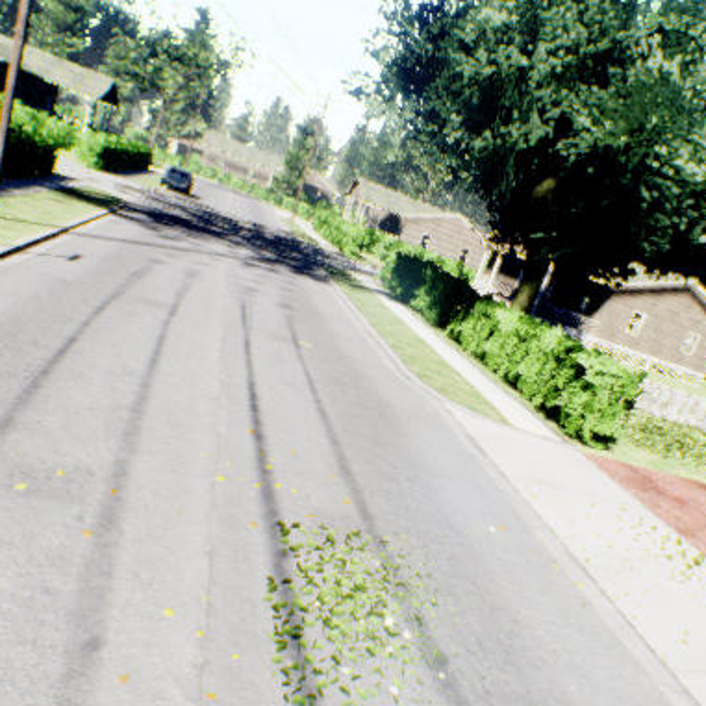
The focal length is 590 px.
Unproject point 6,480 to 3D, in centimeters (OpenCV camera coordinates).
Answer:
(-307, 117, 569)

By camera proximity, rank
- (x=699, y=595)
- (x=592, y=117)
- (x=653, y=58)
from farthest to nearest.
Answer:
1. (x=653, y=58)
2. (x=592, y=117)
3. (x=699, y=595)

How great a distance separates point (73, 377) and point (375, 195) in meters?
60.2

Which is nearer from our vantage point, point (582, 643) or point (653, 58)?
point (582, 643)

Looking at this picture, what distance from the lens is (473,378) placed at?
16405mm

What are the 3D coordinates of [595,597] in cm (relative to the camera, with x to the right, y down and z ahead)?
(294, 295, 670)

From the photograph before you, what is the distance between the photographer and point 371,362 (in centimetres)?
1480

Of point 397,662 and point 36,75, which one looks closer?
point 397,662

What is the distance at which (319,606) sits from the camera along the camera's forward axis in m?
5.13

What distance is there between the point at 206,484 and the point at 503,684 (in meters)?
3.68

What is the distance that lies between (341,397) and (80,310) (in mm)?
4844

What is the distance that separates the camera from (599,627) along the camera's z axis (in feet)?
20.0

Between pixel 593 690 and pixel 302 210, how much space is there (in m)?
72.6

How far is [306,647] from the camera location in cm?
462

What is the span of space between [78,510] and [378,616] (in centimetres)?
285

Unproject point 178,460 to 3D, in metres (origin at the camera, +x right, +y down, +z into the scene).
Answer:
(-1.94, 1.25, 7.00)

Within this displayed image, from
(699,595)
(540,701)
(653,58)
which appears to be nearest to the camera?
(540,701)

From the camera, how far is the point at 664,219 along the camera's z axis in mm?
13889

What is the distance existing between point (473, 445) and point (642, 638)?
5.04 meters

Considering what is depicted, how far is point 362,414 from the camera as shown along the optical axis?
10592mm

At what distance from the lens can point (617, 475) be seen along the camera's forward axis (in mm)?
12128

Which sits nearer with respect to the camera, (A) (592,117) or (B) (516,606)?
(B) (516,606)

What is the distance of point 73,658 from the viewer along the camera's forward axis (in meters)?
4.00
